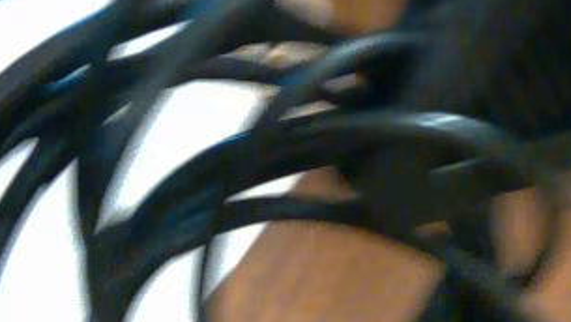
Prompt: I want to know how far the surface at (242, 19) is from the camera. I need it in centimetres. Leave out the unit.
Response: 9.2

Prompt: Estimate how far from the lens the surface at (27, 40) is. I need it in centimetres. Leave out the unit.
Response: 52.6

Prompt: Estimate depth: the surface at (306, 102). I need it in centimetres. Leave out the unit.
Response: 9.6

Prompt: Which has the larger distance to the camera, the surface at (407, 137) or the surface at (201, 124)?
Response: surface at (201, 124)

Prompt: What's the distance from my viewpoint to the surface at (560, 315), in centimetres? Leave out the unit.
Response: 54.6

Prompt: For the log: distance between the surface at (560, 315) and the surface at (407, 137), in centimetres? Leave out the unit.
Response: 51.8

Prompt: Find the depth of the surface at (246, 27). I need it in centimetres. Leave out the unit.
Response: 9.1

